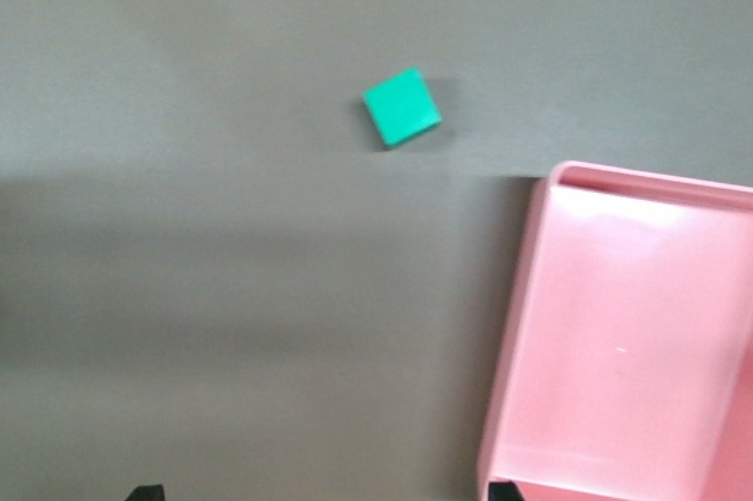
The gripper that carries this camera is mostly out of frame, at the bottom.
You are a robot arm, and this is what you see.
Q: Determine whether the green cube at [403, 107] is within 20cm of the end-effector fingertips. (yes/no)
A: No
